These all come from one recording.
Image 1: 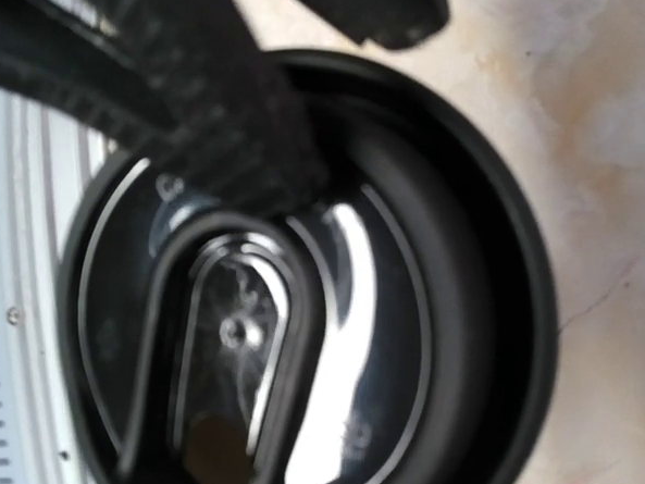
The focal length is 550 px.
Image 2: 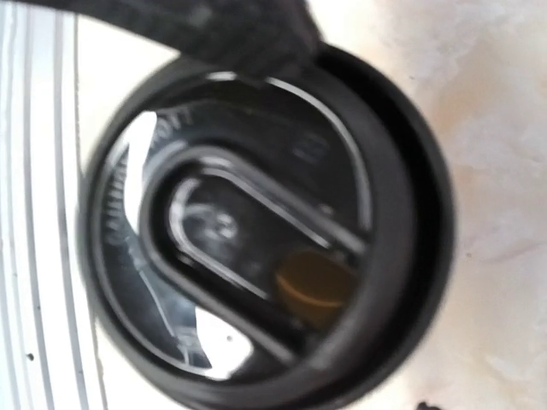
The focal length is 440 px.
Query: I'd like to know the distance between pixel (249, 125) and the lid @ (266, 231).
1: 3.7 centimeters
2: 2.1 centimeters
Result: 2
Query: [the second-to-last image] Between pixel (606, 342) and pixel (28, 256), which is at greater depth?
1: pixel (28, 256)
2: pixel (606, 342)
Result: 1
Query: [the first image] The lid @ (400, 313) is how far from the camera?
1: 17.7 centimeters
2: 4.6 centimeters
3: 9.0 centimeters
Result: 3
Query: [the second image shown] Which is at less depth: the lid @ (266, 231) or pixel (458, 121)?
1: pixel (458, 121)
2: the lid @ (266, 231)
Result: 2
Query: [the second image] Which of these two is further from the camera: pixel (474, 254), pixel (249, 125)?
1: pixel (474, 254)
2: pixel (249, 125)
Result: 1
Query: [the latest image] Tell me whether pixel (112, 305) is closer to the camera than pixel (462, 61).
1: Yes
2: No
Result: 1
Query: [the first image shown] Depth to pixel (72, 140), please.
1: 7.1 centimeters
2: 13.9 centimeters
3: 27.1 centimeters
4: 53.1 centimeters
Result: 3
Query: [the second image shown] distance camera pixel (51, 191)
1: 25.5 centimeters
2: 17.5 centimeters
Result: 1
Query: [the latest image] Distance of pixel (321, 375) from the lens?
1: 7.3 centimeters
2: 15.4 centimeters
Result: 1
